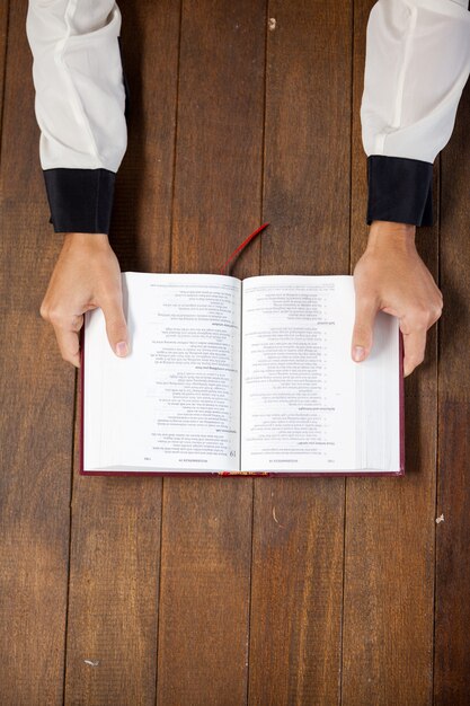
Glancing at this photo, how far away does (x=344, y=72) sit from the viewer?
1.15m

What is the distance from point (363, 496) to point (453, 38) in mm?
604

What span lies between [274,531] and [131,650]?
0.25 m

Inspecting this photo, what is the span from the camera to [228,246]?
43.9 inches

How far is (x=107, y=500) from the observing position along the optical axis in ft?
3.58

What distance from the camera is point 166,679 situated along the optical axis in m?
1.07

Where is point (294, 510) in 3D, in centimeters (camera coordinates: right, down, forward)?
(8, 21, 109)

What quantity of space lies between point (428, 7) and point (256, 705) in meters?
0.93

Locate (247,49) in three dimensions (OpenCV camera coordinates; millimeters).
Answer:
(18, -433, 1151)

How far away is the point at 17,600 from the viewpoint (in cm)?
108

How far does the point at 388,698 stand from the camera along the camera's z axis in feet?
3.53

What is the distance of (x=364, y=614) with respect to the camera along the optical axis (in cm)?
108

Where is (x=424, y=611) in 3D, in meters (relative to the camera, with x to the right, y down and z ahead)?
(0.25, 0.35, 1.08)

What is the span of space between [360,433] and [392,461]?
0.05 metres

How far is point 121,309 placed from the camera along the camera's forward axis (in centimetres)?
102

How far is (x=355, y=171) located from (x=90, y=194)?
370 mm

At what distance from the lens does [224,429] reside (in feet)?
3.38

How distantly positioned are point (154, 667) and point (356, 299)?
554mm
